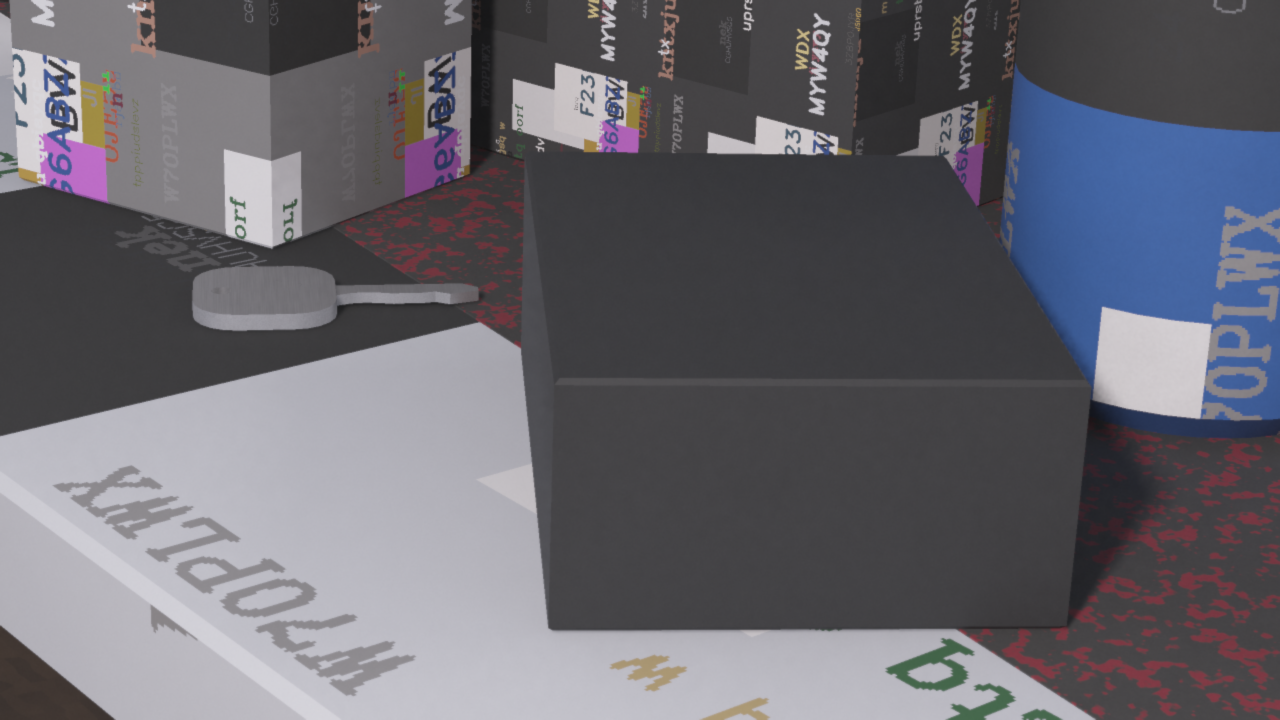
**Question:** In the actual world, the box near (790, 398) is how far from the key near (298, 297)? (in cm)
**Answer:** roughly 16.0 cm

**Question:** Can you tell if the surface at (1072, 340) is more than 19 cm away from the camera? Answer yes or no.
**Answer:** yes

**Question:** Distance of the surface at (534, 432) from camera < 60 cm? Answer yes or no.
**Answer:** yes

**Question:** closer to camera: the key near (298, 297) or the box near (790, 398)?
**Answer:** the box

